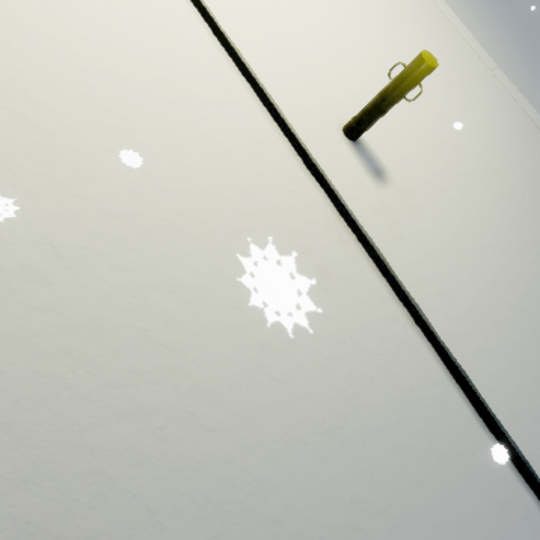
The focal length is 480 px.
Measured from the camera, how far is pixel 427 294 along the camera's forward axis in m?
4.83

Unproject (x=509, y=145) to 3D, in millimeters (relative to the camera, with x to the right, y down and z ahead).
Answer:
(3420, -1847, 7122)

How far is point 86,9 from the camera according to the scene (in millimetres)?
4183

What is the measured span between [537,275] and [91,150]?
5.23 m

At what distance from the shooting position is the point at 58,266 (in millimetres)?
3206

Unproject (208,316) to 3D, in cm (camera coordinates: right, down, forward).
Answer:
(-47, 32, 367)

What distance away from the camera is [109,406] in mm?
3071

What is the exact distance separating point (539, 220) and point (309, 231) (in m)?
3.74

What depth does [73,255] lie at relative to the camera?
129 inches

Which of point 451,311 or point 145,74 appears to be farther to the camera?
point 451,311

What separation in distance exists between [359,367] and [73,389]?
2.33 m

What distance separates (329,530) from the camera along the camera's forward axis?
3.57 m

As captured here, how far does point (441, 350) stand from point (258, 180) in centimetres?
232

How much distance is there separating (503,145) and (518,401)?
3.82m

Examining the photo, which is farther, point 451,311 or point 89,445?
point 451,311

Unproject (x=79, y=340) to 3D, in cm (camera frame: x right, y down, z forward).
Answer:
(-125, 44, 312)

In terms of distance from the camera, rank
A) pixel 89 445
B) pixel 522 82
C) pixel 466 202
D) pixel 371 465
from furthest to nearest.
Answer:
1. pixel 522 82
2. pixel 466 202
3. pixel 371 465
4. pixel 89 445

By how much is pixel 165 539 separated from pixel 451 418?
272 centimetres

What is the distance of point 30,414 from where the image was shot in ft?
9.25

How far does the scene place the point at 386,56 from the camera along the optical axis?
21.0 feet

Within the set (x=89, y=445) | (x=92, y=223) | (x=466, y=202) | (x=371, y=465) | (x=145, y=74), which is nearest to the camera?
(x=89, y=445)

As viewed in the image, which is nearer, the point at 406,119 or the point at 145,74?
the point at 145,74

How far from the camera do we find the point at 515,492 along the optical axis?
182 inches
